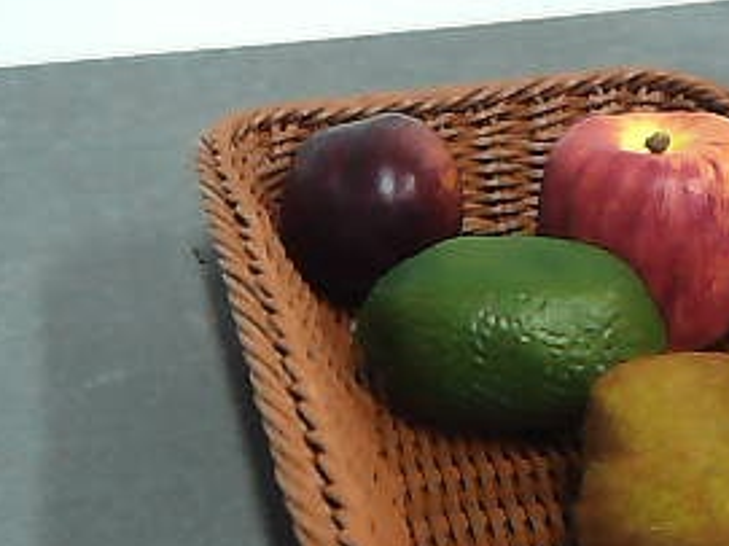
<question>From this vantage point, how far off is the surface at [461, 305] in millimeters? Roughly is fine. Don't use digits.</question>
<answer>three hundred twenty-five millimetres</answer>
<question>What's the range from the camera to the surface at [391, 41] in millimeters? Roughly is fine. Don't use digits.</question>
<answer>seven hundred twenty-nine millimetres</answer>
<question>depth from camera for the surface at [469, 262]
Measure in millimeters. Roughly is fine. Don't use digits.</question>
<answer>three hundred thirty-six millimetres</answer>
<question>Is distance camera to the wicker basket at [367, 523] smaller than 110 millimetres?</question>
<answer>no</answer>
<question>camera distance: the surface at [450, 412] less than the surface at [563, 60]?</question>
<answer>yes</answer>
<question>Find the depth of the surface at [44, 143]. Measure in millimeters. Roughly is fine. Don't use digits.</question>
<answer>five hundred ninety-one millimetres</answer>
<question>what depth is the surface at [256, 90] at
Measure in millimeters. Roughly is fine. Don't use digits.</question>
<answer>six hundred fifty-five millimetres</answer>
